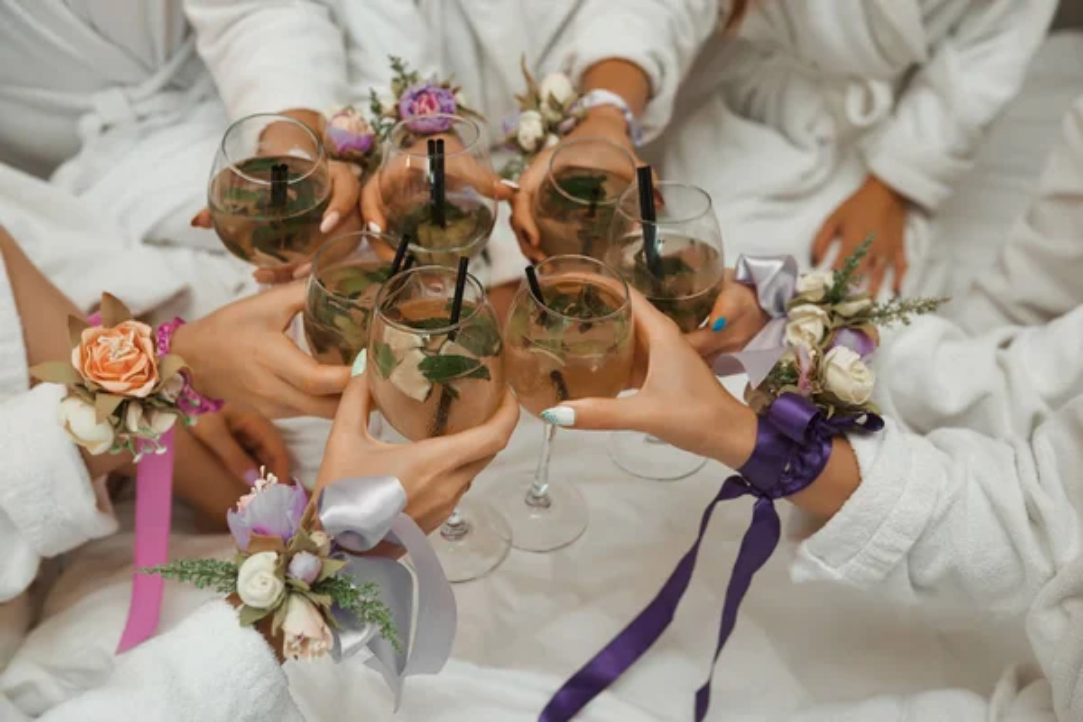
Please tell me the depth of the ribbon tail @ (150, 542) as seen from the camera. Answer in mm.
1092 millimetres
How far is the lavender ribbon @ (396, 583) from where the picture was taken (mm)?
919 millimetres
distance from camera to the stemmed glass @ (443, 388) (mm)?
904 millimetres
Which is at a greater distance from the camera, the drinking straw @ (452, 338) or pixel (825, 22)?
pixel (825, 22)
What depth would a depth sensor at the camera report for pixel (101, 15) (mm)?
1337 millimetres
